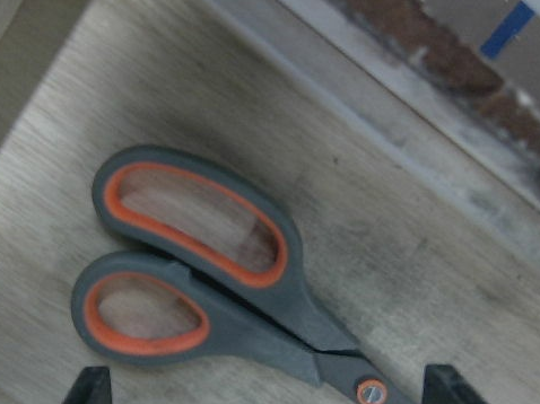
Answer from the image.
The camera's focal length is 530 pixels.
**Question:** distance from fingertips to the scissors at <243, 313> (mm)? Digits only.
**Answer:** 26

